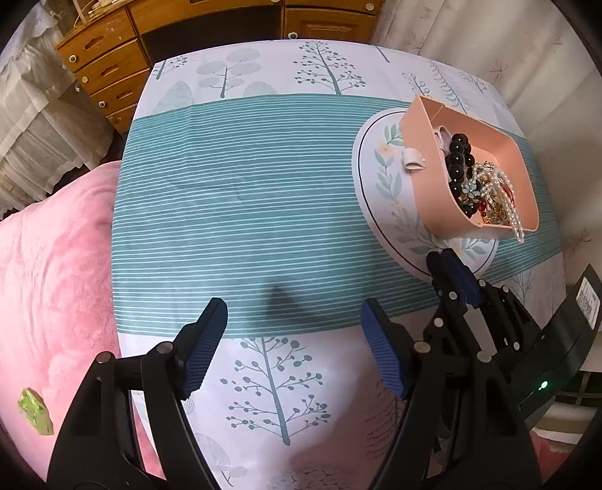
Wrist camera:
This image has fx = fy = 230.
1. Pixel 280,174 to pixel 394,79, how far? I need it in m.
Approximately 0.226 meters.
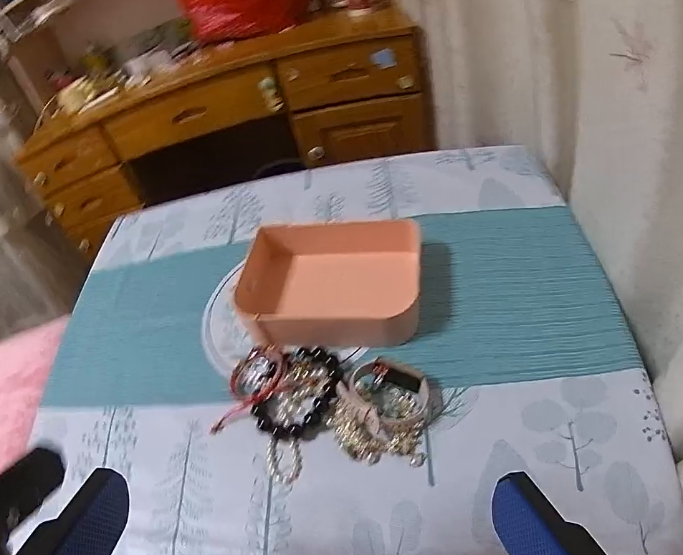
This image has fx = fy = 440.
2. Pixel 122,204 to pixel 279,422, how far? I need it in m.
Approximately 1.179 meters.
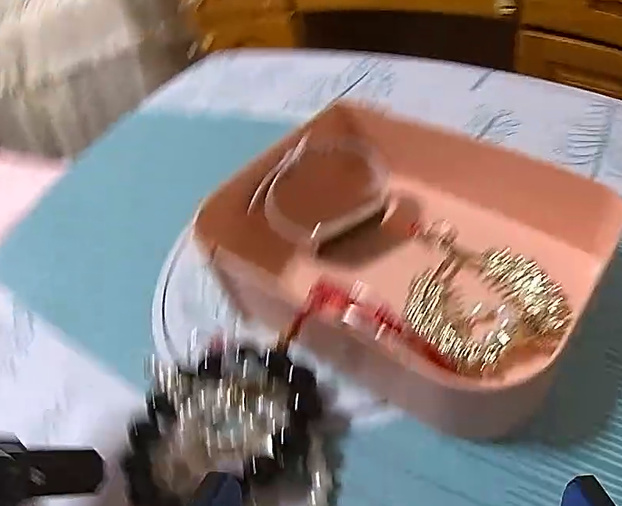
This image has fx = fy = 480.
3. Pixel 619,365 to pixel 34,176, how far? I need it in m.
Approximately 0.953 meters.
